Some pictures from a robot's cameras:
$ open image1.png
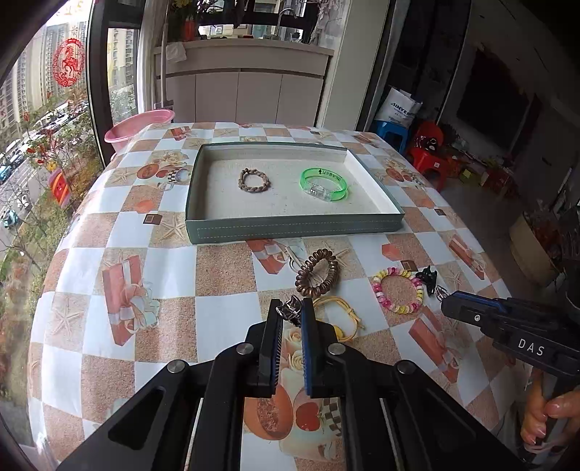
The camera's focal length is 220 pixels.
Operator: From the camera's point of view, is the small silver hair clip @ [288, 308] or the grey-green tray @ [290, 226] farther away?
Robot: The grey-green tray
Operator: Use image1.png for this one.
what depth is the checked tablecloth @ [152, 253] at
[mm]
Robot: Approximately 220 mm
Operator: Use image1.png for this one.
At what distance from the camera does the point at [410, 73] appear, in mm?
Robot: Approximately 1314 mm
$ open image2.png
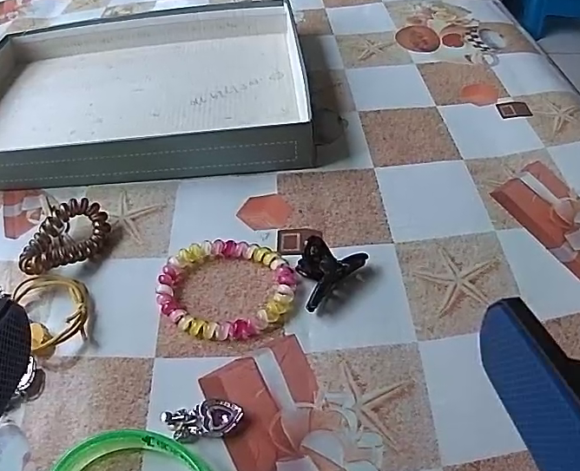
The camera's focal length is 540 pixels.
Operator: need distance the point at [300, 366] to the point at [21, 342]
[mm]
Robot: Approximately 167 mm
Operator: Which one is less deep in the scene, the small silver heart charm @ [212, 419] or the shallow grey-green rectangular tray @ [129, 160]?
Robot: The small silver heart charm
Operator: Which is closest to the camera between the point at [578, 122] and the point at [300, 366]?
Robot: The point at [300, 366]
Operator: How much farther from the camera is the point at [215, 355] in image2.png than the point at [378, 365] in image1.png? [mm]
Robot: 188 mm
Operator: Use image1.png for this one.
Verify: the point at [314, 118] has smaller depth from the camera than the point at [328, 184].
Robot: No
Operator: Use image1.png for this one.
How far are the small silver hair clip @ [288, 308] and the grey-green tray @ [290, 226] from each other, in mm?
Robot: Approximately 145 mm
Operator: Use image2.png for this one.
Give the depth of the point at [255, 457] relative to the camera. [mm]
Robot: Approximately 218 mm
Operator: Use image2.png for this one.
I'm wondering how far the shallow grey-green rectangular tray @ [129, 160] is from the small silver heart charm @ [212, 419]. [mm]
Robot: Approximately 181 mm
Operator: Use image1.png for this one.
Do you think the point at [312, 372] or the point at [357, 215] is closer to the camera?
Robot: The point at [312, 372]
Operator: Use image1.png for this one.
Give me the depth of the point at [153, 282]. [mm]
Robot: Approximately 200 mm
